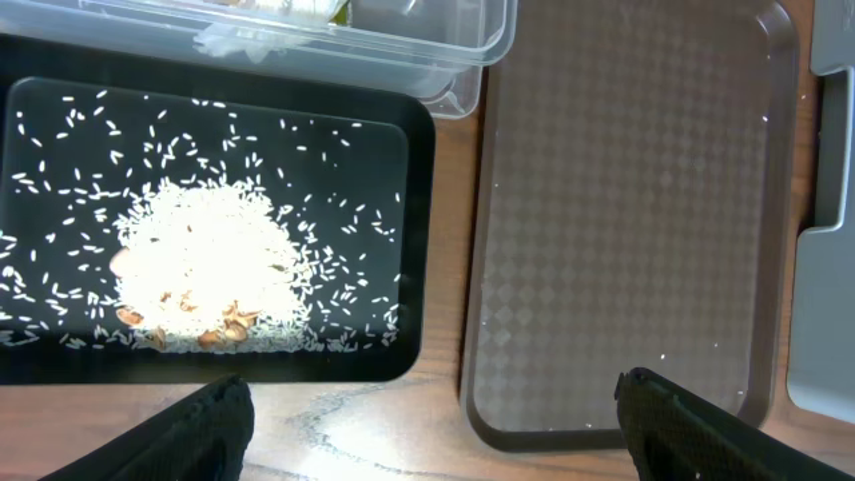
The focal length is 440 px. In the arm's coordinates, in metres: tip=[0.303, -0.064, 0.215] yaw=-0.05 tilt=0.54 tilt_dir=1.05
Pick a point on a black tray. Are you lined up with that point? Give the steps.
Black tray: pixel (381, 169)
Going straight down, the gripper lands at: (346, 292)
Error right in the picture ≈ 0.024 m
Error up in the picture ≈ 0.089 m
Picture right, in the arm's axes = (cos(yaw), sin(yaw)) = (cos(-0.05), sin(-0.05)) = (0.999, -0.050)
Picture up, in the arm's axes = (-sin(yaw), cos(yaw)) = (0.050, 0.999)
Move = error right × picture right + error up × picture up = 0.024 × (0.999, -0.050) + 0.089 × (0.050, 0.999) = (0.028, 0.088) m
Target = tip + move = (0.303, -0.064) + (0.028, 0.088) = (0.331, 0.024) m
Distance to move = √(0.028² + 0.088²) = 0.092 m
Lined up (within 0.02 m)? 0.092 ≥ 0.02, so no
